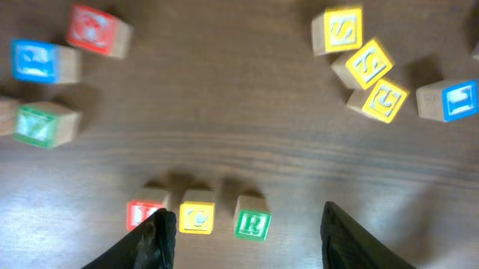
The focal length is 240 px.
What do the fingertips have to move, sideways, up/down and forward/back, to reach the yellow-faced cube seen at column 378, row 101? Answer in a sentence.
Relative to the jaws and in their own frame, the yellow-faced cube seen at column 378, row 101 is 12.2cm to the right, 0.5cm up and 13.3cm forward.

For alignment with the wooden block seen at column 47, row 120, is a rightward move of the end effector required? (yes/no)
No.

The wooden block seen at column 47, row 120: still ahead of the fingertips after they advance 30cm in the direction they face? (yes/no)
No.

